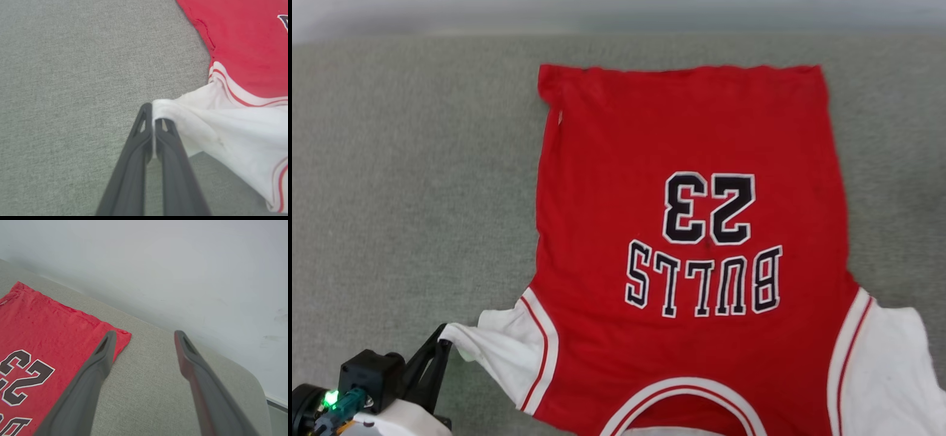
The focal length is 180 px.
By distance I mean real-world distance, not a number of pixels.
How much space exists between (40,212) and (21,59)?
0.154 meters

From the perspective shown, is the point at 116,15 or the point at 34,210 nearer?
the point at 34,210

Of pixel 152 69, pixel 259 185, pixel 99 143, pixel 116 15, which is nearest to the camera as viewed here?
pixel 259 185

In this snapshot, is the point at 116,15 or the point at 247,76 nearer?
the point at 247,76

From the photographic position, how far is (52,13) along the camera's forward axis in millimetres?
236

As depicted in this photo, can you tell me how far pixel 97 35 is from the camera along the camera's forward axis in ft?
0.664

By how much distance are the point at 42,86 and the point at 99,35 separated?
0.262ft

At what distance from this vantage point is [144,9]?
0.703 feet

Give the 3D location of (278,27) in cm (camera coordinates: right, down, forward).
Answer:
(14.9, -8.9, 17.5)

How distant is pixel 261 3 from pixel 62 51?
0.241m

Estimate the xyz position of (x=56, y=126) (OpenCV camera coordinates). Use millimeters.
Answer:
(-74, 15, 162)

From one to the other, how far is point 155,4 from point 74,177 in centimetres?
20.7

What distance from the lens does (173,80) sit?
0.539 ft

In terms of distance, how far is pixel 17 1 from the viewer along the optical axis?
268mm

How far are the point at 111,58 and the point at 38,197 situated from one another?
0.132 m

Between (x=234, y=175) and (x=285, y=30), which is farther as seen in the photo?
(x=285, y=30)

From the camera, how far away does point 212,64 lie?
0.161 m

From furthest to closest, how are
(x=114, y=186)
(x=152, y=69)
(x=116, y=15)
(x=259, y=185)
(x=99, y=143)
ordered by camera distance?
(x=116, y=15)
(x=152, y=69)
(x=99, y=143)
(x=259, y=185)
(x=114, y=186)

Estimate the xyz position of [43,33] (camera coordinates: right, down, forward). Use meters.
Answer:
(-0.120, -0.090, 0.219)

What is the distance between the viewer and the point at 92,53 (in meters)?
0.191

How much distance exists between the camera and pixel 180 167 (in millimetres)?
66

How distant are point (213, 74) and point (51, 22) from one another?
20.6 cm

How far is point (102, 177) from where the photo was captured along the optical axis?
0.141 metres
